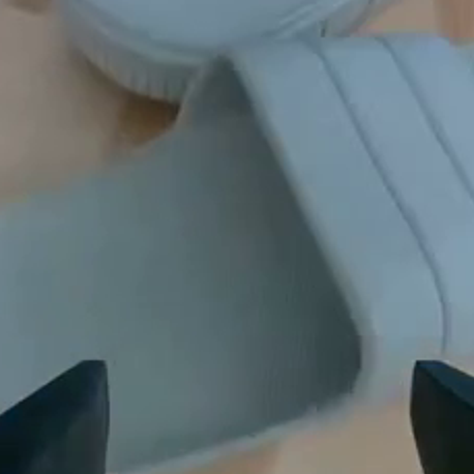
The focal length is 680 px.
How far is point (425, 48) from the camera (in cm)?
18.5
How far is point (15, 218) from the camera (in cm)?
19.9
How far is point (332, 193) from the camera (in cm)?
15.7
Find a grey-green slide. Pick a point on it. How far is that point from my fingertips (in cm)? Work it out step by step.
Where the fingertips would meet: at (280, 392), depth ≈ 10.9 cm
Grey-green slide: at (363, 224), depth ≈ 15.6 cm
Ahead = object depth - fingertip depth = 15.6 - 10.9 = 4.7 cm
Right of the fingertips ≈ 2.4 cm
Down from the fingertips ≈ -3.1 cm
Total distance = sqrt(ahead^2 + right^2 + down^2) = sqrt(4.7^2 + 2.4^2 + (-3.1)^2) = 6.1 cm
